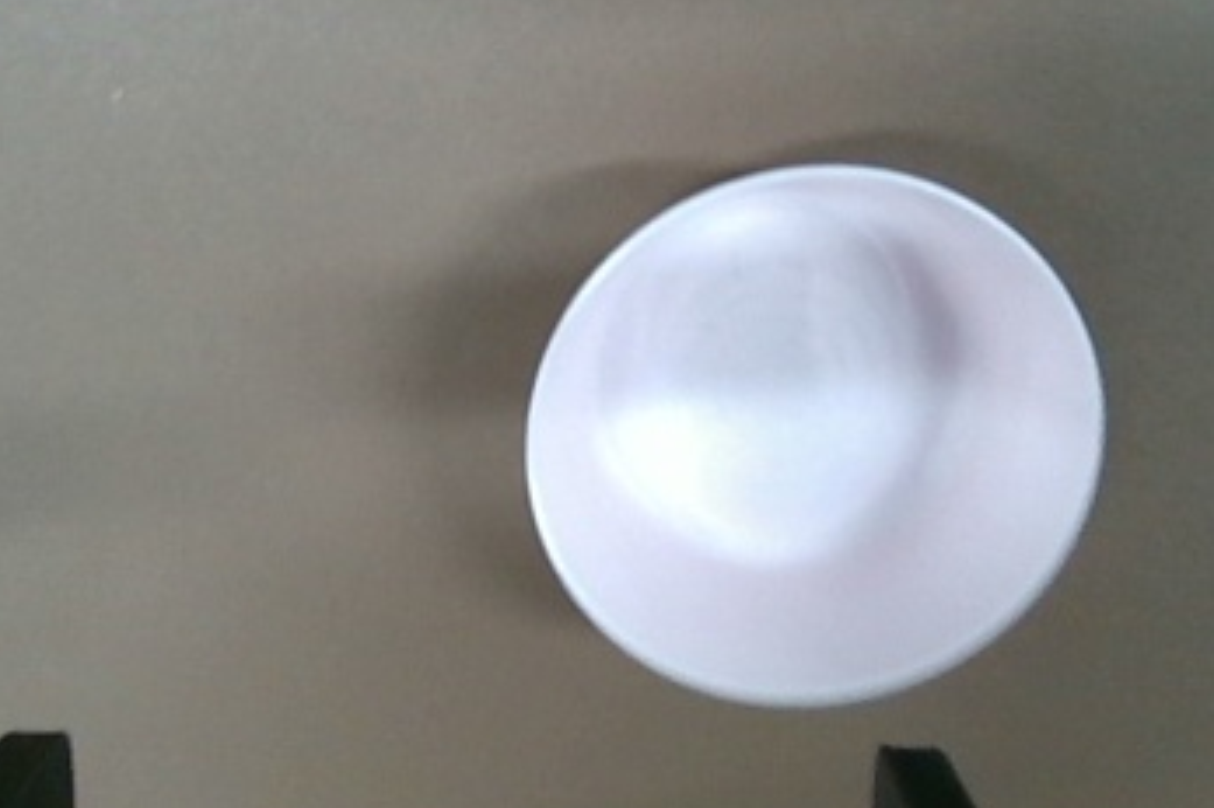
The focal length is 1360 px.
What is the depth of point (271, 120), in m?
0.30
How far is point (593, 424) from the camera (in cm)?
30.9
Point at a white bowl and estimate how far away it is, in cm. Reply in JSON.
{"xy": [816, 414], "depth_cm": 31.6}
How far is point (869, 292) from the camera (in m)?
0.30
